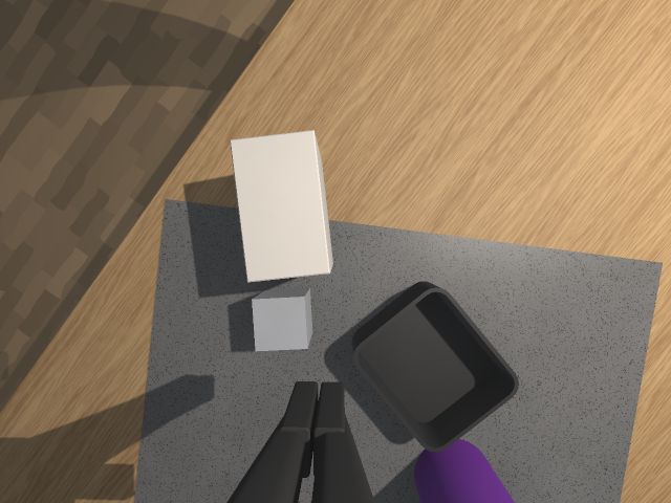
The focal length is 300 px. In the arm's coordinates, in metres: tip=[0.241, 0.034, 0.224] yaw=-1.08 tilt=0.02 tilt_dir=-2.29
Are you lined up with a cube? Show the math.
Cube: pixel (282, 320)
Where the gripper would land: (330, 319)
Error right in the picture ≈ -0.034 m
Error up in the picture ≈ 0.010 m
Picture right, in the arm's axes = (cos(yaw), sin(yaw)) = (cos(-1.08), sin(-1.08)) = (0.471, -0.882)
Picture up, in the arm's axes = (-sin(yaw), cos(yaw)) = (0.882, 0.471)
Move = error right × picture right + error up × picture up = -0.034 × (0.471, -0.882) + 0.010 × (0.882, 0.471) = (-0.007, 0.035) m
Goal = tip + move = (0.241, 0.034) + (-0.007, 0.035) = (0.234, 0.069) m
Distance to move = √((-0.007)² + 0.035²) = 0.036 m
Lined up (within 0.02 m)? 0.036 ≥ 0.02, so no
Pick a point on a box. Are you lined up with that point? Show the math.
Box: pixel (282, 205)
Where the gripper would land: (330, 319)
Error right in the picture ≈ -0.027 m
Error up in the picture ≈ 0.090 m
Picture right, in the arm's axes = (cos(yaw), sin(yaw)) = (cos(-1.08), sin(-1.08)) = (0.471, -0.882)
Picture up, in the arm's axes = (-sin(yaw), cos(yaw)) = (0.882, 0.471)
Move = error right × picture right + error up × picture up = -0.027 × (0.471, -0.882) + 0.090 × (0.882, 0.471) = (0.067, 0.066) m
Goal = tip + move = (0.241, 0.034) + (0.067, 0.066) = (0.308, 0.100) m
Distance to move = √(0.067² + 0.066²) = 0.094 m
Lined up (within 0.02 m)? 0.094 ≥ 0.02, so no
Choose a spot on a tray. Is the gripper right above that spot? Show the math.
Tray: pixel (432, 366)
Where the gripper would land: (330, 319)
Error right in the picture ≈ 0.087 m
Error up in the picture ≈ -0.039 m
Picture right, in the arm's axes = (cos(yaw), sin(yaw)) = (cos(-1.08), sin(-1.08)) = (0.471, -0.882)
Picture up, in the arm's axes = (-sin(yaw), cos(yaw)) = (0.882, 0.471)
Move = error right × picture right + error up × picture up = 0.087 × (0.471, -0.882) + (-0.039) × (0.882, 0.471) = (0.007, -0.095) m
Goal = tip + move = (0.241, 0.034) + (0.007, -0.095) = (0.248, -0.061) m
Distance to move = √(0.007² + (-0.095)²) = 0.095 m
Lined up (within 0.02 m)? 0.095 ≥ 0.02, so no
